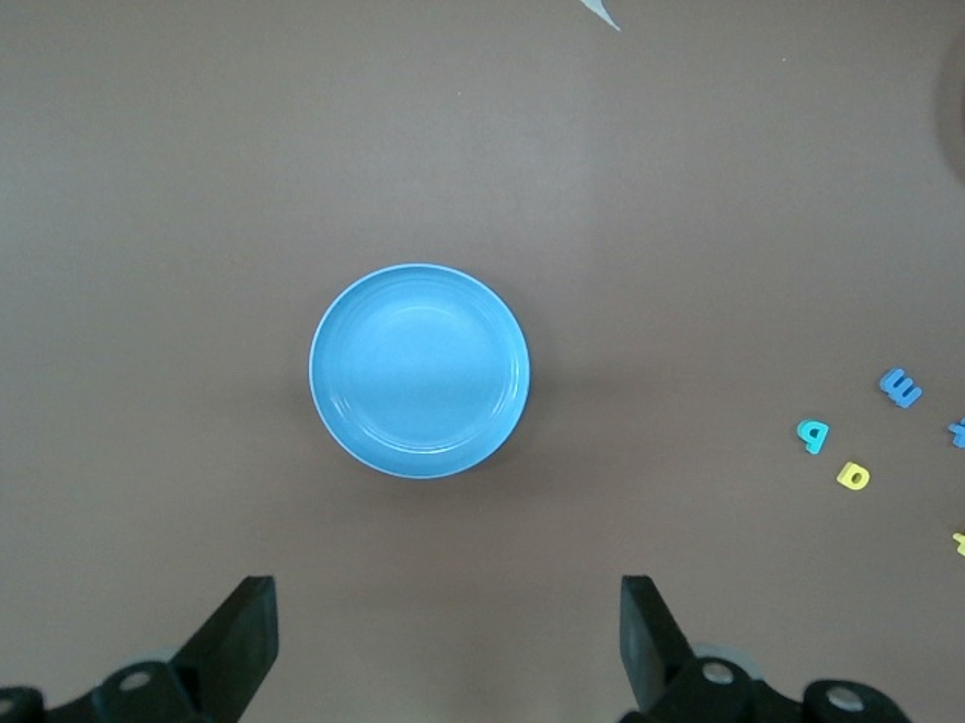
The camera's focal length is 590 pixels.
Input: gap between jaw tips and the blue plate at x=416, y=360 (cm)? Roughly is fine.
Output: 39cm
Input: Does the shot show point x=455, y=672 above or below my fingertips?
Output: below
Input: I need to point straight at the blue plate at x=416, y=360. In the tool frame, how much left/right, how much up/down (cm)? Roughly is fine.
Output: left 6cm, up 4cm
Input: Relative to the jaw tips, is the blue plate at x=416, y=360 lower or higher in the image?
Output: higher
